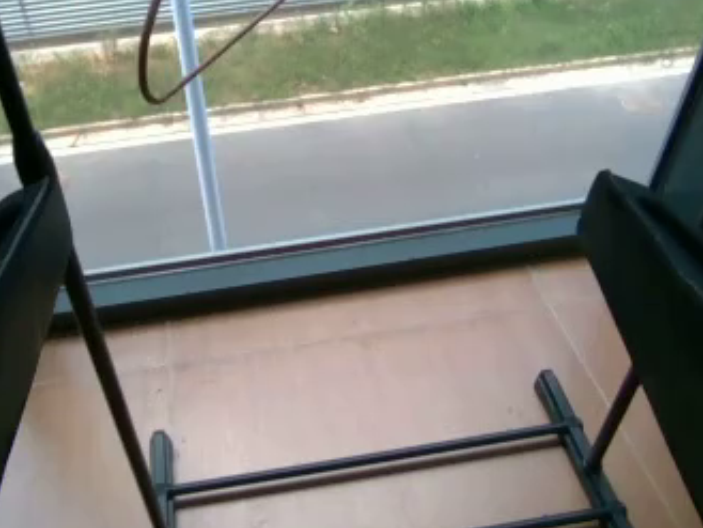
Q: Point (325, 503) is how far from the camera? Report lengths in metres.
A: Its depth is about 0.970m.
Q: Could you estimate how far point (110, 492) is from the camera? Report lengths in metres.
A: I'd say 0.948m.
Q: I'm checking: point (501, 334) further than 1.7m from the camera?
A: No
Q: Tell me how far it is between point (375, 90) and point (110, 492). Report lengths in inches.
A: Roughly 30.8in.
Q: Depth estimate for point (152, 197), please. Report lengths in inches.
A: About 48.0in from the camera.
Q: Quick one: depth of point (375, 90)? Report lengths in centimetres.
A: Point (375, 90) sits about 124.2cm away.
